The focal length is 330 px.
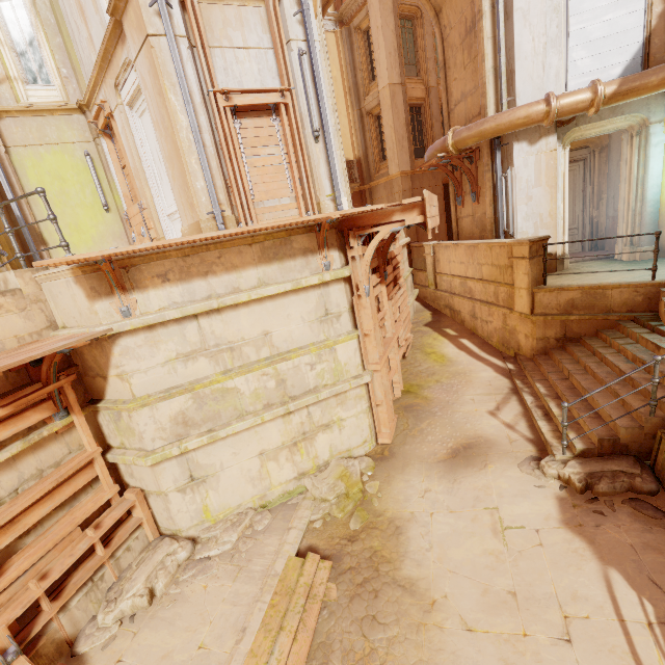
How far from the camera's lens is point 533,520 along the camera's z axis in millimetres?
5102

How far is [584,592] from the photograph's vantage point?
13.6ft

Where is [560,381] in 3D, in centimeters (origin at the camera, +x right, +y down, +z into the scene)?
(488, 106, 712)

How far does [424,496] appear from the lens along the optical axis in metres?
6.09

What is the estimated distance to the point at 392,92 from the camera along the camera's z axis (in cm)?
1602

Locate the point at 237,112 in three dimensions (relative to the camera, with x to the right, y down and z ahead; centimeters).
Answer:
(-201, -466, 705)

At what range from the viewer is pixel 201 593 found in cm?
507

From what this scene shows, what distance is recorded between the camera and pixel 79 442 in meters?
5.41

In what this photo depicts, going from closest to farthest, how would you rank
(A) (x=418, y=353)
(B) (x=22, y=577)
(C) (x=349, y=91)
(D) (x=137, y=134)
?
(B) (x=22, y=577) → (D) (x=137, y=134) → (A) (x=418, y=353) → (C) (x=349, y=91)

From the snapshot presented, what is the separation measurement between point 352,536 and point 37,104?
14.0 metres

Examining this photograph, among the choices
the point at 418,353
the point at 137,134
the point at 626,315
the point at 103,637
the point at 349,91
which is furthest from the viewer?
the point at 349,91

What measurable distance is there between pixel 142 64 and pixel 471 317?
1075 cm

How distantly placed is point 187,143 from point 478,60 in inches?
311

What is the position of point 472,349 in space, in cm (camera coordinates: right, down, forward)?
(438, 54, 1041)

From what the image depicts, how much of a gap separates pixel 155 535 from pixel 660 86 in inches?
535

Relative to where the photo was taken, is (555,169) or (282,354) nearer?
(282,354)

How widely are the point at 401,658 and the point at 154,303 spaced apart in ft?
19.1

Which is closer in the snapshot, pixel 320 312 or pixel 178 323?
pixel 178 323

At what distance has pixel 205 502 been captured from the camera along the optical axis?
236 inches

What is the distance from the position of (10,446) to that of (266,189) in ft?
20.8

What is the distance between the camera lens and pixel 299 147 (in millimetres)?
7449

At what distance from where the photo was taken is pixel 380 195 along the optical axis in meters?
19.1

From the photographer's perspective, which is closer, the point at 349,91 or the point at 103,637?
the point at 103,637
